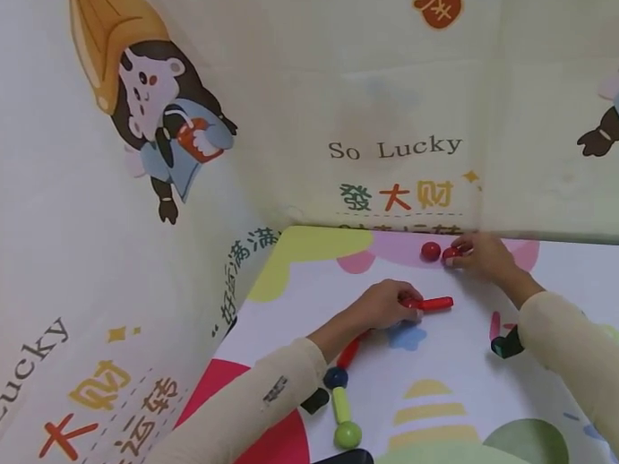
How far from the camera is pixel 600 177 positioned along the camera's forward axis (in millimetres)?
568

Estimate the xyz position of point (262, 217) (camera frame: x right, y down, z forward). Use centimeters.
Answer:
(-9.5, -3.3, 92.7)

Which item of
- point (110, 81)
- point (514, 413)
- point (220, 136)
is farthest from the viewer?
point (220, 136)

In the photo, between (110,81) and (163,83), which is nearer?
(110,81)

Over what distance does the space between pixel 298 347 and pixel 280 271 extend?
0.990ft

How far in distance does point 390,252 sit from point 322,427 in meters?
0.333

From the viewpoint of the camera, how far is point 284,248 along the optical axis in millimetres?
795

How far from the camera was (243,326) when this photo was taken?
2.318 feet

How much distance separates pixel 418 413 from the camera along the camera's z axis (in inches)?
20.08

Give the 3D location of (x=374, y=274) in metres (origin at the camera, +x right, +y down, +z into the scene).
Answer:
(0.111, 0.083, 0.709)

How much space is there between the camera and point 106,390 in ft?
2.002

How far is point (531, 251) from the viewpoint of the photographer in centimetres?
64.1

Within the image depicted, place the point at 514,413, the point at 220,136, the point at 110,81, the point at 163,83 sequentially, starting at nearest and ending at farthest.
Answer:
the point at 514,413 → the point at 110,81 → the point at 163,83 → the point at 220,136

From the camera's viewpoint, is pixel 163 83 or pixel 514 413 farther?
pixel 163 83

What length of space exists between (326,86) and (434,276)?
0.361 meters

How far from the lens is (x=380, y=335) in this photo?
61.4cm

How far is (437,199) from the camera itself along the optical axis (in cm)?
71.2

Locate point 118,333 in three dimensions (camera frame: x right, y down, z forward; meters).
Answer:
(-0.245, 0.151, 0.614)

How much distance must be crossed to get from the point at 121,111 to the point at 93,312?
27.8 cm

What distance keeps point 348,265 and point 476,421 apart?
1.161 feet

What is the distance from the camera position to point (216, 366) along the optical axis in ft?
2.195

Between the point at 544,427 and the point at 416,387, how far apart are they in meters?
0.171
